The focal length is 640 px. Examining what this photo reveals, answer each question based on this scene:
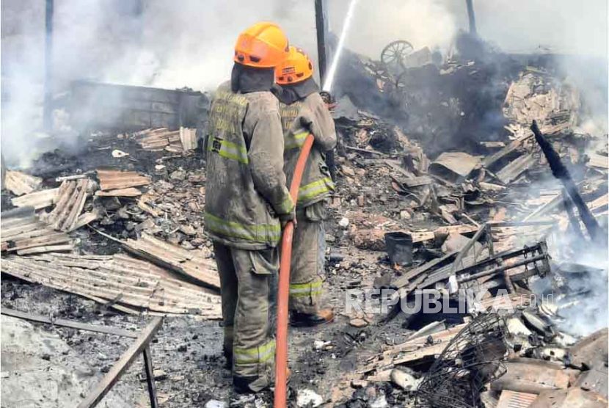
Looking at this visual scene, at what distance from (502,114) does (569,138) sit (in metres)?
1.57

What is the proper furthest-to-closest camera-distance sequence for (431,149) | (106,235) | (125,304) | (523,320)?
(431,149) > (106,235) > (125,304) > (523,320)

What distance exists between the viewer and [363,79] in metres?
14.8

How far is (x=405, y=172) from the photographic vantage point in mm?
11328

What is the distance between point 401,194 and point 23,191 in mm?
5812

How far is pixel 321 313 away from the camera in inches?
244

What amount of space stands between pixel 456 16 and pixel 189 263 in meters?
19.7

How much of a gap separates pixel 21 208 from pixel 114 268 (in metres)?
1.86

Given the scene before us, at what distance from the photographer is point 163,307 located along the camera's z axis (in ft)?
20.8

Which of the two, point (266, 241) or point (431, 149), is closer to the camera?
point (266, 241)

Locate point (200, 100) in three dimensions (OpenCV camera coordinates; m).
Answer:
(-1.90, -1.90, 11.65)

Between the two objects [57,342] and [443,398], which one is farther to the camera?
[57,342]

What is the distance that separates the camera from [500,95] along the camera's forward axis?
14.7 m

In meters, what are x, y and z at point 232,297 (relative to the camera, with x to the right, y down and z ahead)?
(-0.58, 0.76, 5.14)

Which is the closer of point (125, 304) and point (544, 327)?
point (544, 327)

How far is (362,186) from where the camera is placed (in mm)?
10594

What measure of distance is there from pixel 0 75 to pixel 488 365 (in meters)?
12.2

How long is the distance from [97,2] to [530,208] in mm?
12718

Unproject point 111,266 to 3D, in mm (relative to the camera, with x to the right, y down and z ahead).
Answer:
(-2065, 672, 6812)

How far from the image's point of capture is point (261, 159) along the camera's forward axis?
4.50m

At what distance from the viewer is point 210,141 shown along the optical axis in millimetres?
4777

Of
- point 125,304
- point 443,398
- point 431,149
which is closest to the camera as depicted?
point 443,398

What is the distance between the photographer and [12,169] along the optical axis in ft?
31.4
